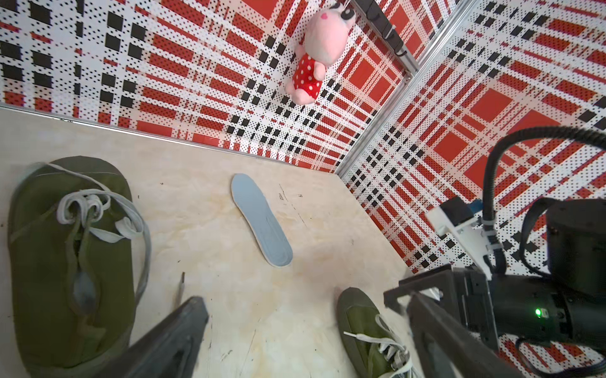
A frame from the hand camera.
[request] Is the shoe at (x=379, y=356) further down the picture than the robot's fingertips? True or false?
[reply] true
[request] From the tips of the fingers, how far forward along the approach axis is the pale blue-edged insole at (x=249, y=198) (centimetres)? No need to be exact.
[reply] approx. 35 centimetres
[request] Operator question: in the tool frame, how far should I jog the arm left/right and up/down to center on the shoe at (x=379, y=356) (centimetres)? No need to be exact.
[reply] right: 11 centimetres, down: 26 centimetres
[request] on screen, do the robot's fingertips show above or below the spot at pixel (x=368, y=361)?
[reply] above
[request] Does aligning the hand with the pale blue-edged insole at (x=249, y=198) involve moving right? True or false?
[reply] false
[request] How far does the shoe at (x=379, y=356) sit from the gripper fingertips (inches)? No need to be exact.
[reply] approx. 12 inches
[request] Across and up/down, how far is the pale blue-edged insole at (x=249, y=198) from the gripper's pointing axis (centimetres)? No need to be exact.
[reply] left: 13 centimetres, down: 15 centimetres
